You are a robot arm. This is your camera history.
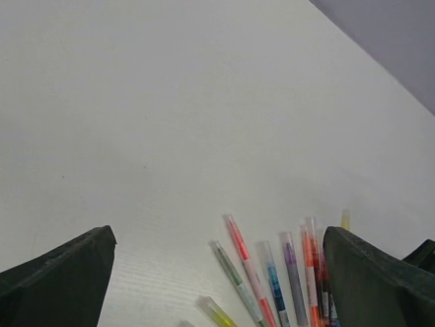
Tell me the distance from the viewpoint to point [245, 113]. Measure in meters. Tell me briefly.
About 0.478 meters from the camera.
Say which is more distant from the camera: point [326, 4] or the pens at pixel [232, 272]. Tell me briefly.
point [326, 4]
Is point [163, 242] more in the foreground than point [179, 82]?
Yes
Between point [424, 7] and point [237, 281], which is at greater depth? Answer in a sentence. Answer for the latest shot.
Point [424, 7] is farther.
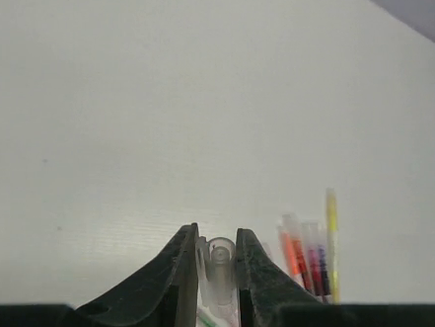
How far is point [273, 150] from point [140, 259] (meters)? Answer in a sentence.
They're about 0.193 meters apart.
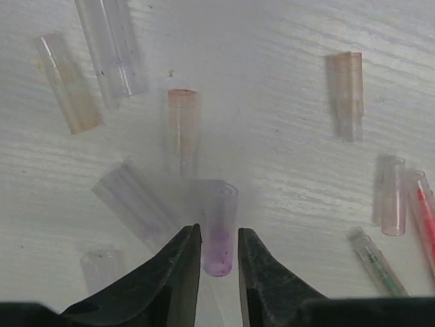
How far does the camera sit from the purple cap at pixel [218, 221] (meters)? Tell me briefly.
Around 0.160 meters.
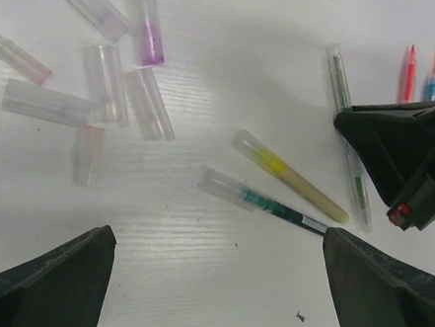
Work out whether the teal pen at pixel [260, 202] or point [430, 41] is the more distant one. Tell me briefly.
Point [430, 41].
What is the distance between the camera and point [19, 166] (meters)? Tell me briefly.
Approximately 0.200 meters.
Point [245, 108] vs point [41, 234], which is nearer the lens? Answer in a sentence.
It looks like point [41, 234] is nearer.
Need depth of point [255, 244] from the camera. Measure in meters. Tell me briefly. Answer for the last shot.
0.270 meters.
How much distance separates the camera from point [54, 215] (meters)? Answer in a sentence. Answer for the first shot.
I'd say 0.318 meters.
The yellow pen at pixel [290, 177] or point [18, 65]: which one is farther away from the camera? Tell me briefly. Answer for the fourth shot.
The yellow pen at pixel [290, 177], I'd say.
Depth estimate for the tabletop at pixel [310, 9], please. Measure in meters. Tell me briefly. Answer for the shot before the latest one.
Somewhere near 0.136 meters.
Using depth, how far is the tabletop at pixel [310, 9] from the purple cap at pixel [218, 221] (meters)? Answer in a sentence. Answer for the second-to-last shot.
It comes to 0.087 meters.
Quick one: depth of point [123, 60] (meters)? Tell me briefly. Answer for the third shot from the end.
0.353 meters or so.
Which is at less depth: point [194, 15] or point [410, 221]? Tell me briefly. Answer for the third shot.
Closer: point [194, 15]
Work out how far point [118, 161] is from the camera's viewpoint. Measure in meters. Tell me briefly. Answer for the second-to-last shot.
Around 0.150 meters.
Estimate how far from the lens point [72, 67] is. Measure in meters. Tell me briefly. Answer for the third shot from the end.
About 0.325 meters.
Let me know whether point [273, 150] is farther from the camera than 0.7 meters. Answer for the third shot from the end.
No
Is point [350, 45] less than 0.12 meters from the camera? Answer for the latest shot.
No
